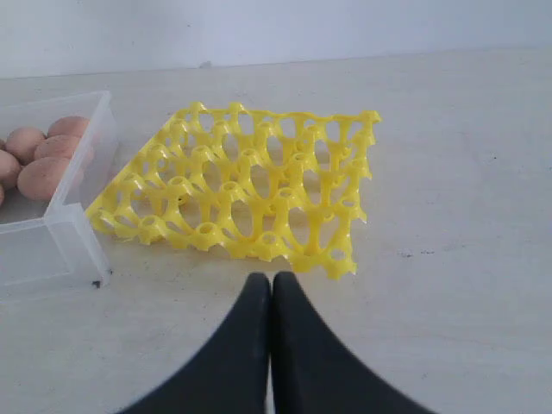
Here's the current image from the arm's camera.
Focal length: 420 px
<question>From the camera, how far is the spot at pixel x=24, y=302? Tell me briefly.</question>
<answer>The camera is separated from the spot at pixel x=24, y=302 by 13.4 inches.</answer>
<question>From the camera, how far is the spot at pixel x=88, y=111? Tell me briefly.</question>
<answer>The camera is separated from the spot at pixel x=88, y=111 by 19.8 inches.</answer>
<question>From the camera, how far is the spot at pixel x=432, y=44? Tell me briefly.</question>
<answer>The camera is separated from the spot at pixel x=432, y=44 by 24.5 inches.</answer>
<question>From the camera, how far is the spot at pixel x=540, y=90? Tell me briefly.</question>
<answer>The camera is separated from the spot at pixel x=540, y=90 by 19.7 inches.</answer>
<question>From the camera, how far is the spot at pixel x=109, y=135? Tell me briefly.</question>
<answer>The camera is separated from the spot at pixel x=109, y=135 by 19.3 inches.</answer>
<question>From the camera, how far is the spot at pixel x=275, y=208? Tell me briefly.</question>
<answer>The camera is separated from the spot at pixel x=275, y=208 by 14.1 inches.</answer>
